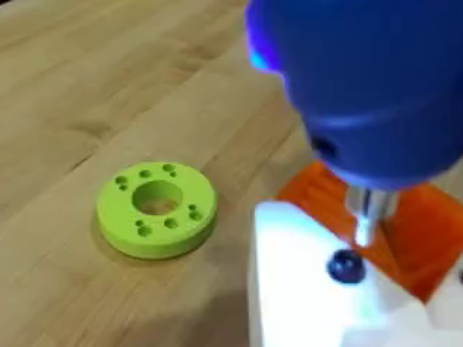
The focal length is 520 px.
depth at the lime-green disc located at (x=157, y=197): 40cm
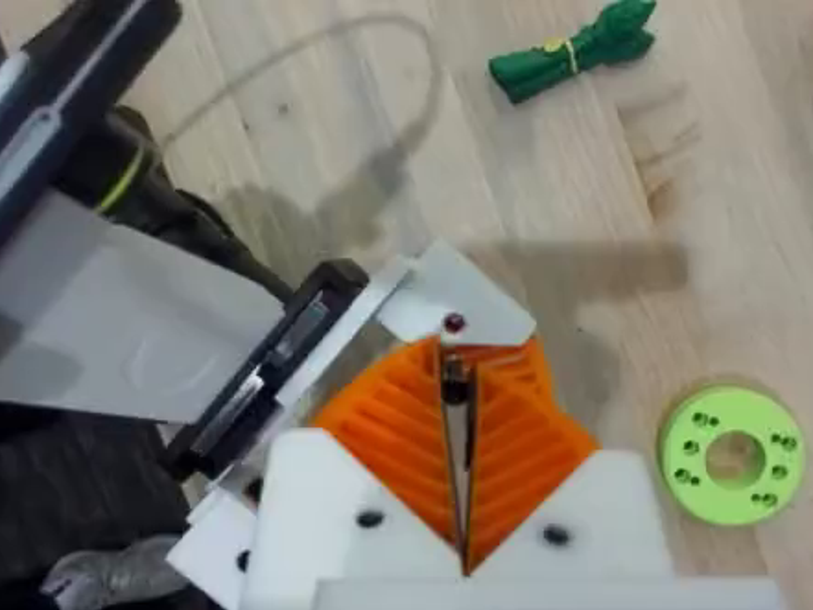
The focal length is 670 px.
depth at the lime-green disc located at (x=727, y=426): 42cm
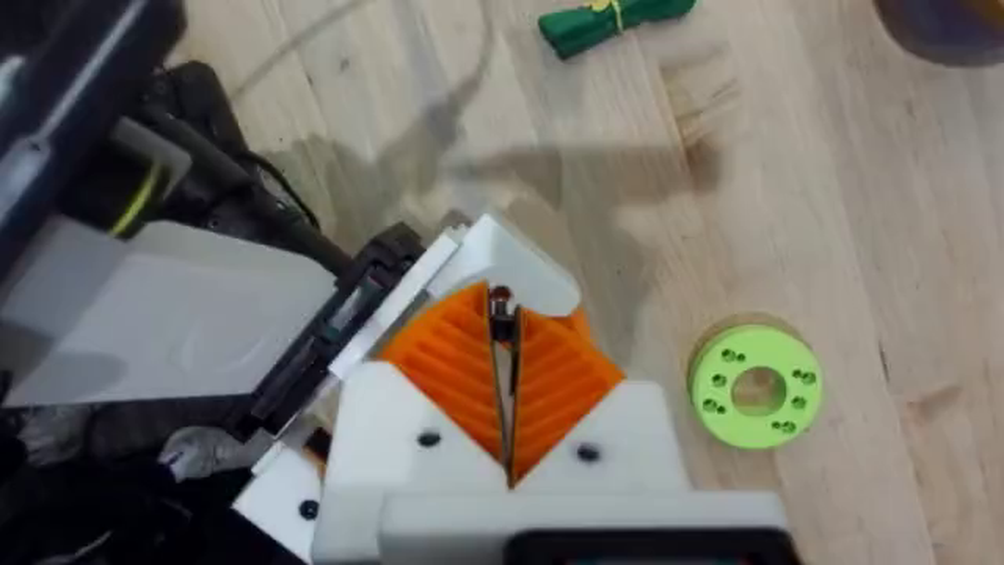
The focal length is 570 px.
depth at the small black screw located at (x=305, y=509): 25cm
